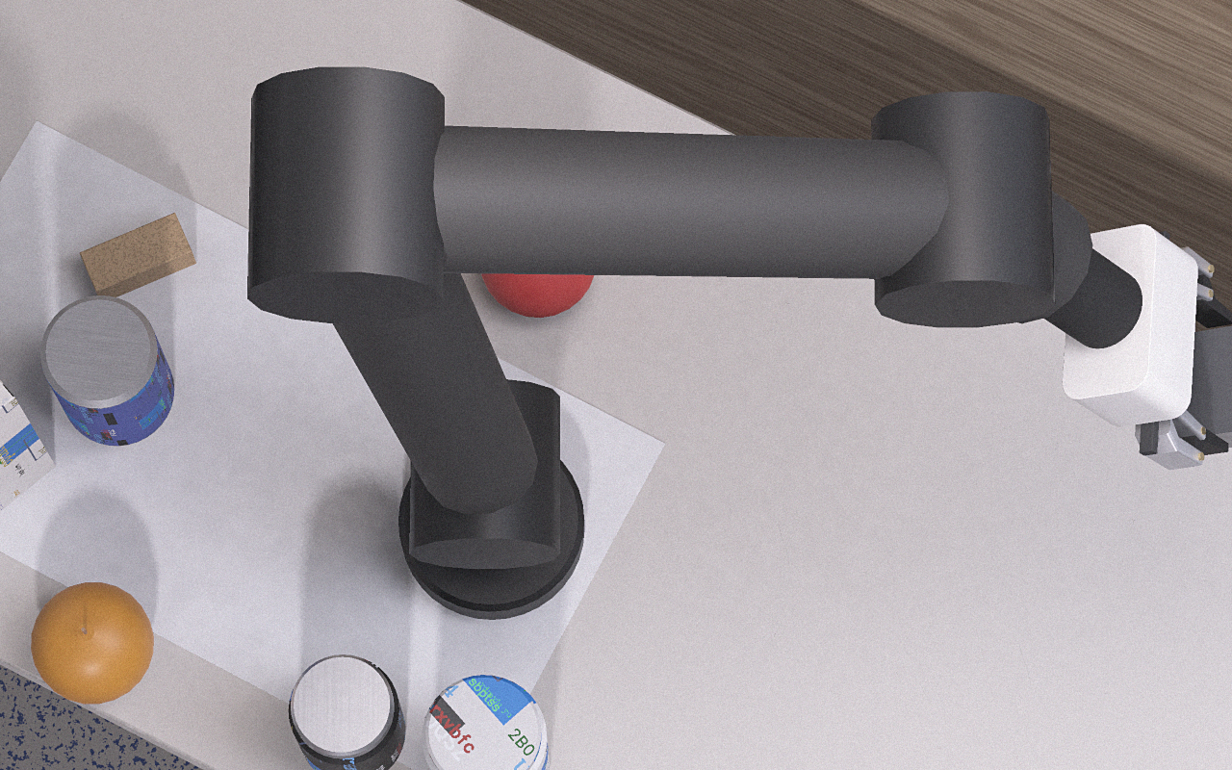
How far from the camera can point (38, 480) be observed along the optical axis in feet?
8.493

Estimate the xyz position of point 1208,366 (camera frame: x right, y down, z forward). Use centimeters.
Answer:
(32.9, -1.0, 219.4)

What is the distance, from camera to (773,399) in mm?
2605

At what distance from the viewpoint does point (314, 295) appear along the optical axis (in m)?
1.847

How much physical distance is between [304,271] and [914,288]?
0.339m

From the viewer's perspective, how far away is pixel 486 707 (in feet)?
7.903

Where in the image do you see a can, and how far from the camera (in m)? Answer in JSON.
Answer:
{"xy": [108, 370], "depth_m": 2.495}

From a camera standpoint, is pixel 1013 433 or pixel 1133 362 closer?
pixel 1133 362

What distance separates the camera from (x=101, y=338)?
250.0 centimetres

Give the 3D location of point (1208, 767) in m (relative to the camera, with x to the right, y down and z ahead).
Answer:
(0.381, 0.246, 2.545)

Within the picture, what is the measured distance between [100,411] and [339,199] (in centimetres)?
71.8

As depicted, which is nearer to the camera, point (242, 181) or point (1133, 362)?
point (1133, 362)

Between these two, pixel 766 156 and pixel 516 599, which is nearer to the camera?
pixel 766 156

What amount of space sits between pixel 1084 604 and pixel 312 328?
53.8cm

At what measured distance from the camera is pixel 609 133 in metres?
1.921

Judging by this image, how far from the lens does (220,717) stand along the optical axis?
8.373ft

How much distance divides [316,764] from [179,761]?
940 millimetres

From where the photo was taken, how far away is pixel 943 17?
2.747 meters
